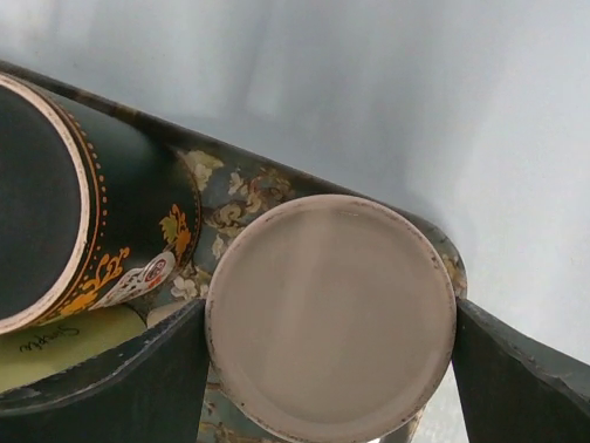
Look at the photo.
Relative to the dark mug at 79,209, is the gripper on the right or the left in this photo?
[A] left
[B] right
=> [B] right
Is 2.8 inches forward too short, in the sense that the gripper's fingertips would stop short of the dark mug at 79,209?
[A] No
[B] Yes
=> [A] No
